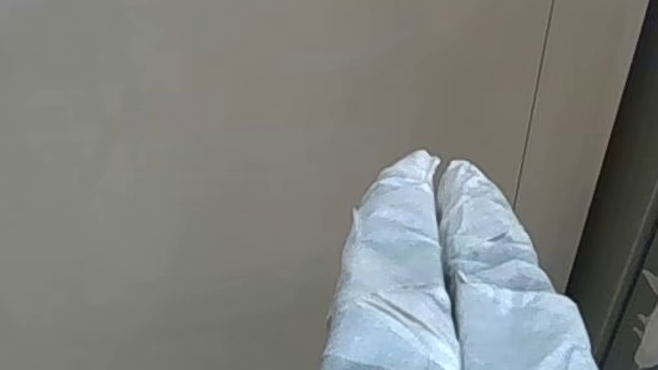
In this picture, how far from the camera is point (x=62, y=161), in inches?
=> 19.3 in.
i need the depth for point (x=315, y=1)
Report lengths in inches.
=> 17.9 in.
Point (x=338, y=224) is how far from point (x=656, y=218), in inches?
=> 9.6 in.
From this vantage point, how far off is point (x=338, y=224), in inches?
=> 23.0 in.
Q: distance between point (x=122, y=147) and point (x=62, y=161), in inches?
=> 1.4 in.
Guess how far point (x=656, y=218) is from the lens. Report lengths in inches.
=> 24.4 in.
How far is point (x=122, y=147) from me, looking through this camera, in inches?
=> 19.4 in.
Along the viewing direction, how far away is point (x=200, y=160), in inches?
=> 20.2 in.
